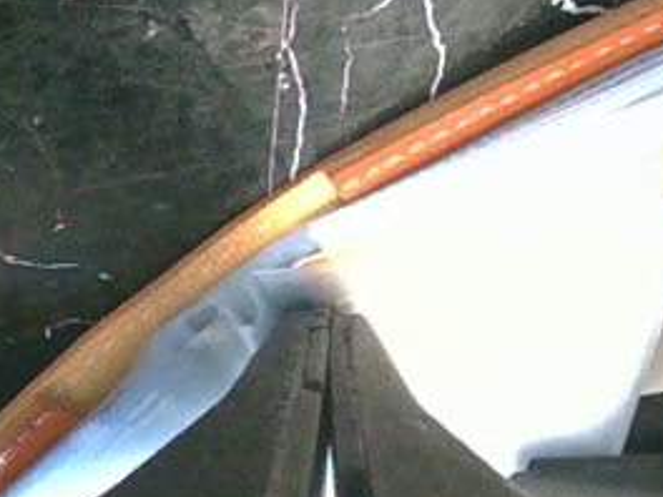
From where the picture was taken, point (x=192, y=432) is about 10cm away.
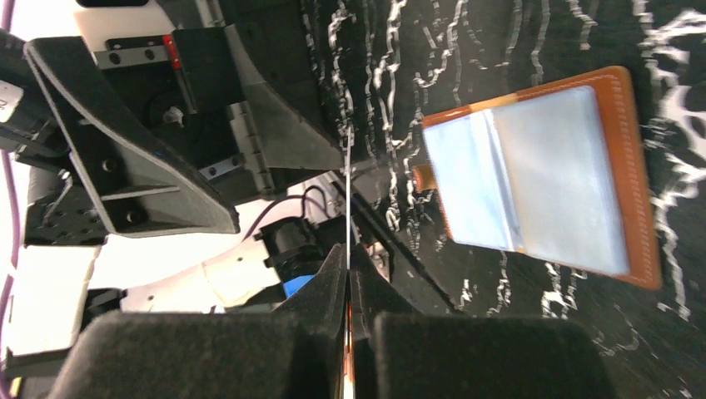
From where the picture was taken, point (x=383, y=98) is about 35cm away.
